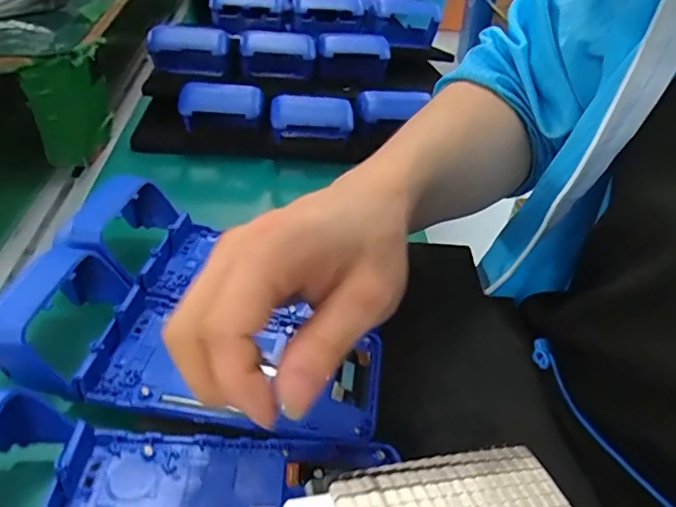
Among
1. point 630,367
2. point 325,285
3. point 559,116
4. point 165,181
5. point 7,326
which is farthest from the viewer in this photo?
point 165,181

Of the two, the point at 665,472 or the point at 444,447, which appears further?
the point at 444,447

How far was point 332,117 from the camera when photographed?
526 millimetres

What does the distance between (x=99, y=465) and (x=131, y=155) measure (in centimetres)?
34.2

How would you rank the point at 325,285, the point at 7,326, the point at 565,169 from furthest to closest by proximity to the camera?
the point at 565,169 > the point at 7,326 > the point at 325,285

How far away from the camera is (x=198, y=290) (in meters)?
0.22

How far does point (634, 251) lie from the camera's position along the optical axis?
0.781 ft

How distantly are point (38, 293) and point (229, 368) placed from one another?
163 mm

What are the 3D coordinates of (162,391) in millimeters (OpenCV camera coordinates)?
(-100, 79, 304)

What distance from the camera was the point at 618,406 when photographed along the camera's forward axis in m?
0.26

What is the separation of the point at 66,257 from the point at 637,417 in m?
0.32

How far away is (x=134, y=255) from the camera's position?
1.414 feet

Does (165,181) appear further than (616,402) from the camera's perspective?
Yes

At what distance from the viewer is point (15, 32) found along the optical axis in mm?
498

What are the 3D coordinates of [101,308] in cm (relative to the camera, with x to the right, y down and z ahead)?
(-16.4, 3.8, 37.0)

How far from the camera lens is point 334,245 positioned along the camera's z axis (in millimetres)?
215

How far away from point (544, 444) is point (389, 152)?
0.21 m

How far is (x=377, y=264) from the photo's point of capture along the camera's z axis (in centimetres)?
22.7

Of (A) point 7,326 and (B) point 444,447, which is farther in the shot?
(B) point 444,447

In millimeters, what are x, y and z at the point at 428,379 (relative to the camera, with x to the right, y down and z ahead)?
(63, 88, 373)

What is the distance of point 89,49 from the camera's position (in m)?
0.48

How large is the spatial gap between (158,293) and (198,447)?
4.76 inches

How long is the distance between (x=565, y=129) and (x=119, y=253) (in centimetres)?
34.2
